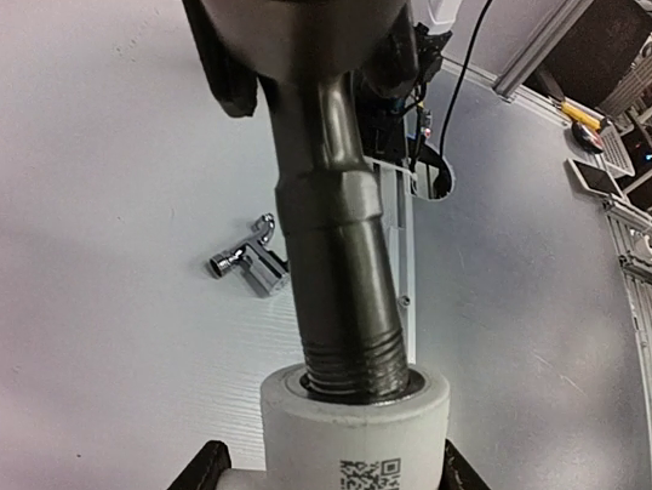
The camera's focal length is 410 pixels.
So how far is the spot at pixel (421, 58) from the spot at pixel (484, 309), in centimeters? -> It comes to 28.5 centimeters.
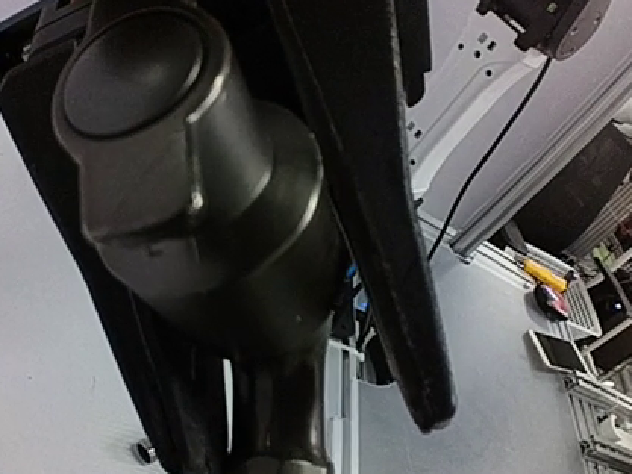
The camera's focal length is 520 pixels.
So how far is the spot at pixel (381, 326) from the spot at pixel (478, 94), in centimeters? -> It comes to 39.8 centimeters.
